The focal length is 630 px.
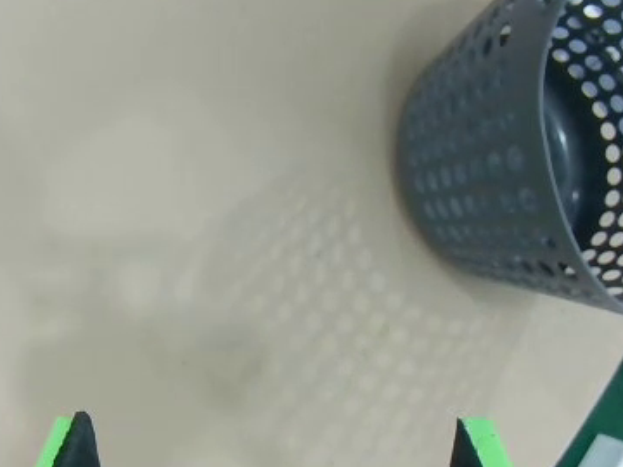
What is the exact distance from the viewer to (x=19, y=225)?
387 millimetres

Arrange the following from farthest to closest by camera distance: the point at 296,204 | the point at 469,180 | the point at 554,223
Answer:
the point at 296,204 > the point at 469,180 > the point at 554,223

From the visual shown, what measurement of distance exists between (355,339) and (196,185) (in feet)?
0.535

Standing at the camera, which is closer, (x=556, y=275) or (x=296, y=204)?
(x=556, y=275)

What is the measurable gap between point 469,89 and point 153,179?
0.217 m

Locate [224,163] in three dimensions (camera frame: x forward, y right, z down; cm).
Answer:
(43.7, -6.1, -5.0)

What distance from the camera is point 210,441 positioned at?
422 mm

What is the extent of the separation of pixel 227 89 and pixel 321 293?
0.534 ft

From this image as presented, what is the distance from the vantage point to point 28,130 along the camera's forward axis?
392 millimetres

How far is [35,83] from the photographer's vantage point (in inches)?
15.54

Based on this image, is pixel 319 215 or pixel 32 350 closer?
pixel 32 350

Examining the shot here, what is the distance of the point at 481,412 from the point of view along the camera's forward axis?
0.498 m

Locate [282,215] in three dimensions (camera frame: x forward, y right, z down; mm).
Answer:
(449, -20, -13)

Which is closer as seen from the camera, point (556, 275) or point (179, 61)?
point (556, 275)

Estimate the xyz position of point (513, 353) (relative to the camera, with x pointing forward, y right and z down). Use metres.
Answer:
(0.511, 0.173, 0.101)

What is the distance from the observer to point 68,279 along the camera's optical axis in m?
0.396

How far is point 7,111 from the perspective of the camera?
0.387 meters

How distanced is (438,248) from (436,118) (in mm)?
117

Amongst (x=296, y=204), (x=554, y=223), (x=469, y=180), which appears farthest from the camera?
(x=296, y=204)

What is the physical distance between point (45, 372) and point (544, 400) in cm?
41.3

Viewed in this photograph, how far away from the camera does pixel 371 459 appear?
0.463 m

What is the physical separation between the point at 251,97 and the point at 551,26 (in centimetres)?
23.6

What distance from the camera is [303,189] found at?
456 mm
